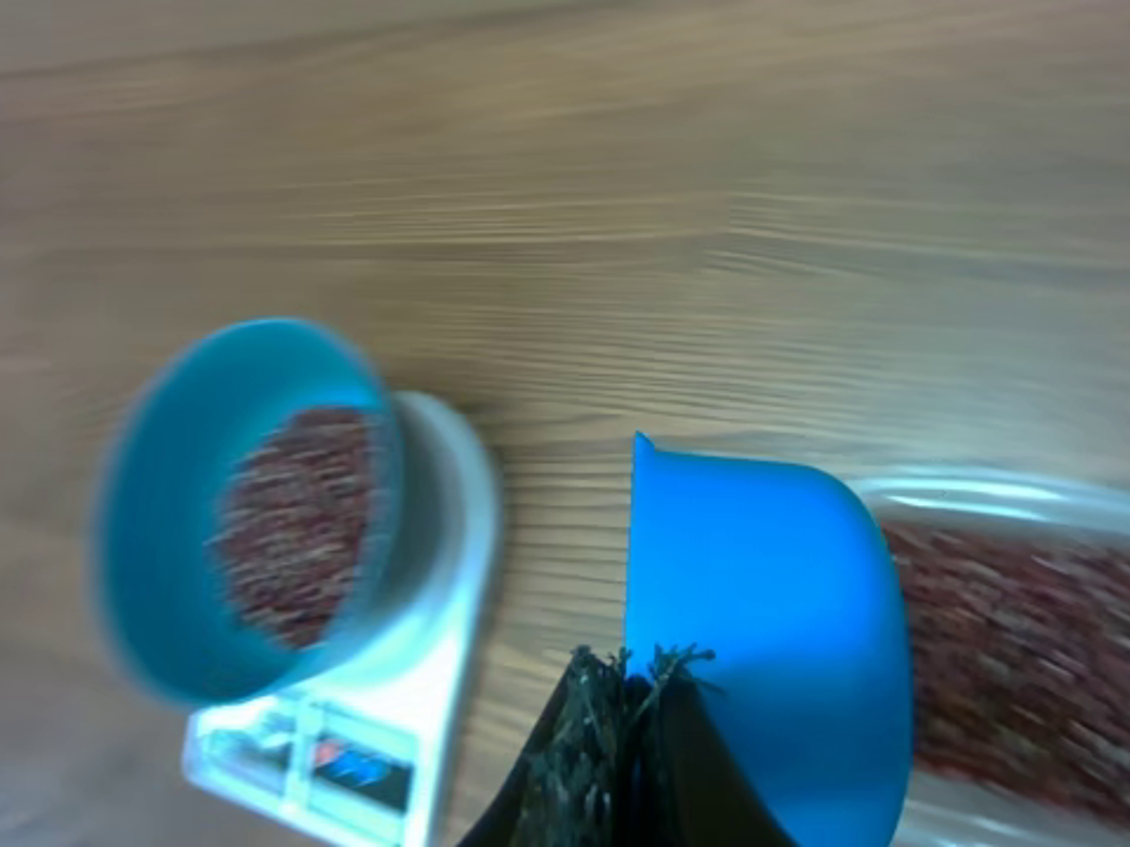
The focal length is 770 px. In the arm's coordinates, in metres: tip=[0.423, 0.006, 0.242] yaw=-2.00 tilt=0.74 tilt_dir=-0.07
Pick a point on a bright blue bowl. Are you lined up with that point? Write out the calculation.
Bright blue bowl: pixel (269, 368)
Where the gripper would land if lowered vertically: (827, 642)
Gap right in the picture ≈ -0.254 m
Gap up in the picture ≈ 0.128 m
Picture right, in the arm's axes = (cos(yaw), sin(yaw)) = (cos(-2.00), sin(-2.00)) = (-0.416, -0.909)
Picture up, in the arm's axes = (-sin(yaw), cos(yaw)) = (0.909, -0.416)
Move = gap right · picture right + gap up · picture up = -0.254 · (-0.416, -0.909) + 0.128 · (0.909, -0.416) = (0.222, 0.178) m
Goal = tip + move = (0.423, 0.006) + (0.222, 0.178) = (0.645, 0.184) m
Length of the move = √(0.222² + 0.178²) = 0.285 m
Lined up (within 0.02 m)? 0.285 ≥ 0.02, so no
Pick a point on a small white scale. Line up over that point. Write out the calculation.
Small white scale: pixel (328, 754)
Where the gripper would land if lowered vertically: (827, 642)
Gap right in the picture ≈ -0.244 m
Gap up in the picture ≈ -0.056 m
Picture right, in the arm's axes = (cos(yaw), sin(yaw)) = (cos(-2.00), sin(-2.00)) = (-0.416, -0.909)
Picture up, in the arm's axes = (-sin(yaw), cos(yaw)) = (0.909, -0.416)
Move = gap right · picture right + gap up · picture up = -0.244 · (-0.416, -0.909) + (-0.056) · (0.909, -0.416) = (0.051, 0.245) m
Goal = tip + move = (0.423, 0.006) + (0.051, 0.245) = (0.474, 0.251) m
Length of the move = √(0.051² + 0.245²) = 0.250 m
Lined up before moving (within 0.02 m)? 0.250 ≥ 0.02, so no
